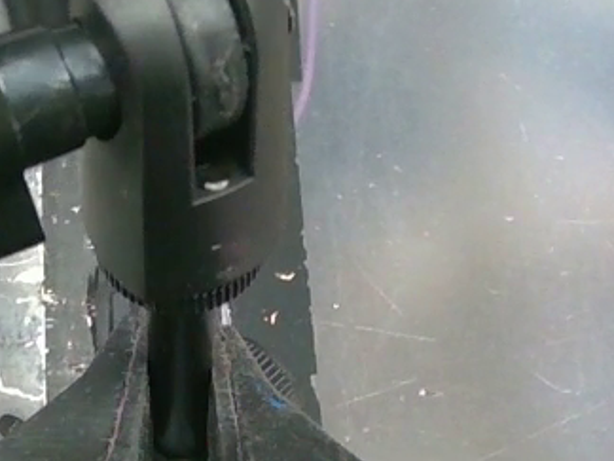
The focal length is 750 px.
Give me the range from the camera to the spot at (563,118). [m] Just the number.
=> 0.578
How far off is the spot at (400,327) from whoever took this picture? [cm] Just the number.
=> 46.6
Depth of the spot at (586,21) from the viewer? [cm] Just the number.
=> 61.6
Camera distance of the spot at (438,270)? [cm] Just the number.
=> 49.0
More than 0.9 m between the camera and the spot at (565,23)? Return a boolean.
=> false
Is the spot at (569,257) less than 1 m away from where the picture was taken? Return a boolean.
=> true
